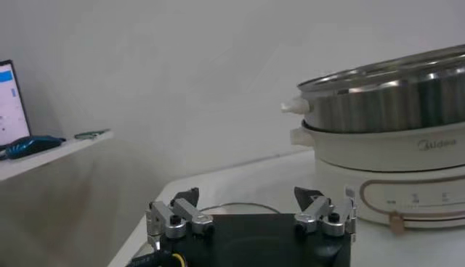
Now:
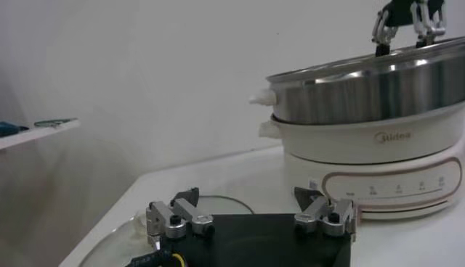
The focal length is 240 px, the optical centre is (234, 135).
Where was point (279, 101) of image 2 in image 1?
[312, 109]
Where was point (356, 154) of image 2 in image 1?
[395, 162]
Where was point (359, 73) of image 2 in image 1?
[396, 82]
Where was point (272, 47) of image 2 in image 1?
[295, 53]
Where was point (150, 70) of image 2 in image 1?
[176, 81]
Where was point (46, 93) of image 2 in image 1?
[81, 106]
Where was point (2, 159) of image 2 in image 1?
[43, 168]
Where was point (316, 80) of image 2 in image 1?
[350, 90]
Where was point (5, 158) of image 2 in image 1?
[46, 167]
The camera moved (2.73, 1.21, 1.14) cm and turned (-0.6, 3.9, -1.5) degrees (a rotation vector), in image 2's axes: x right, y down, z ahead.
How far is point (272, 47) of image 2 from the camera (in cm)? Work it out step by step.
Same point in image 1: (295, 53)
Lens distortion: small
Without the rotation = (295, 53) rotated by (0.6, -3.9, 1.5) degrees = (280, 53)
Disparity in x = 280 - 272 = 8 px, too small to triangulate
Depth by eye ≈ 67.8 cm
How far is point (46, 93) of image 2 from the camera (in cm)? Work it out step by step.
Same point in image 1: (81, 106)
Lens distortion: small
Without the rotation = (81, 106) rotated by (0.6, -3.9, 1.5) degrees = (58, 98)
Disparity in x = 58 - 46 = 12 px
Pixels from centre = 58 - 234 = -176 px
Depth = (focal length × move right - pixels from centre × move ahead) / disparity = (240 × 2.73 - (-176) × 1.14) / 12 = (655.2 - (-200.64)) / 12 = 855.84 / 12 = 71.3 cm
